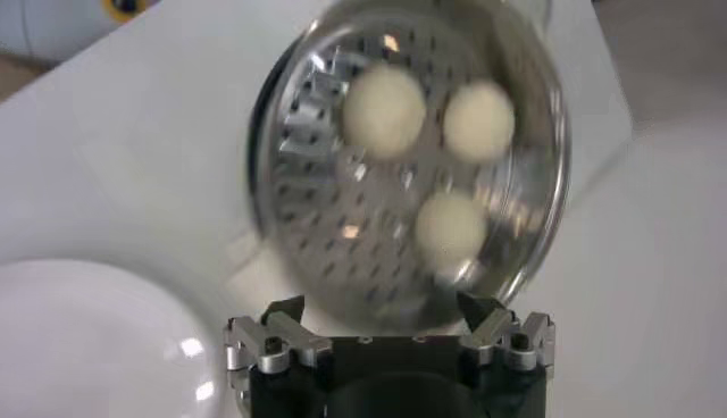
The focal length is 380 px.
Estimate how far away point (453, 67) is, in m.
0.38
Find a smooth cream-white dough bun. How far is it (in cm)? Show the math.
Position in the image: (384, 108)
Opposite edges: (367, 150), (401, 70)
Apparent span = sqrt((401 - 367)^2 + (150 - 70)^2) = 87 px
Actual span: about 7.6 cm
Distance = focal length * actual span / apparent span = 380 * 7.6 / 87 = 33.2 cm
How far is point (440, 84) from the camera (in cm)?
37.3
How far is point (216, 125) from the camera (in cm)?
43.1
